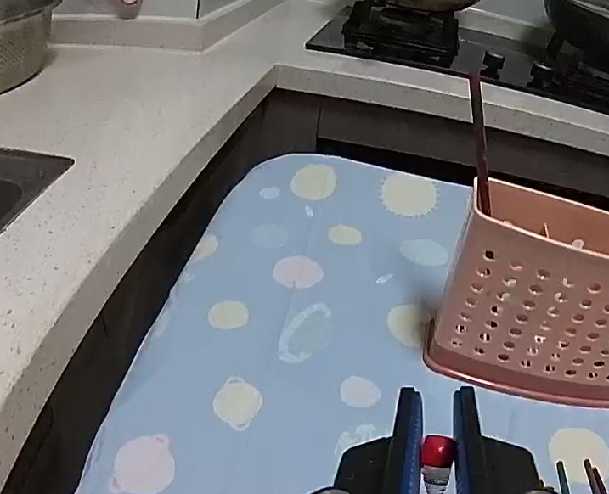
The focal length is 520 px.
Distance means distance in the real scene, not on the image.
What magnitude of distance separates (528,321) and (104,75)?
662 mm

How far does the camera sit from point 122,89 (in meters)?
0.661

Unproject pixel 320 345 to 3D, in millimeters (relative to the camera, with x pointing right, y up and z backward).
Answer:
(11, -76, -406)

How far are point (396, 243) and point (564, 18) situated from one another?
2.369 ft

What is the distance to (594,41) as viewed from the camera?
2.836 ft

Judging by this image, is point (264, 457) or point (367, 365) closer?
point (264, 457)

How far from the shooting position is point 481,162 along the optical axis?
353 mm

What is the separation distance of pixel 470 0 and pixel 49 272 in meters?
0.884

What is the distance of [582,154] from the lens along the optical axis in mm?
764

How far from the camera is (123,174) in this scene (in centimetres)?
48.4

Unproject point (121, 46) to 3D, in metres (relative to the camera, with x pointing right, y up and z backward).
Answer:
(-0.329, 0.337, -0.818)

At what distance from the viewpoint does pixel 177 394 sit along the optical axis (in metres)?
0.356

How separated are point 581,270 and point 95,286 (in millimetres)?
351

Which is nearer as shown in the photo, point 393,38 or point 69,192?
point 69,192

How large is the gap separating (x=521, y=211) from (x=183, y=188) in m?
0.333

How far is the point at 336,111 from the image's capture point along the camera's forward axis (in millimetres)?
821

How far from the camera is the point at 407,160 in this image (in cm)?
85.5

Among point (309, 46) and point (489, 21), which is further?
point (489, 21)

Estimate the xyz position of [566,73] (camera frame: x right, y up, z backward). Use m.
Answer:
(0.514, 0.363, -0.923)

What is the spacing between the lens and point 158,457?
316 mm

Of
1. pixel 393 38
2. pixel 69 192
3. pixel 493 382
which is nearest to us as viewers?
pixel 493 382

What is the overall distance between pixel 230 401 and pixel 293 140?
586mm

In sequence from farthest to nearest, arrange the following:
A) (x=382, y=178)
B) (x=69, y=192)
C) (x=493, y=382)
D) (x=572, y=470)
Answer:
(x=382, y=178) > (x=69, y=192) > (x=493, y=382) > (x=572, y=470)
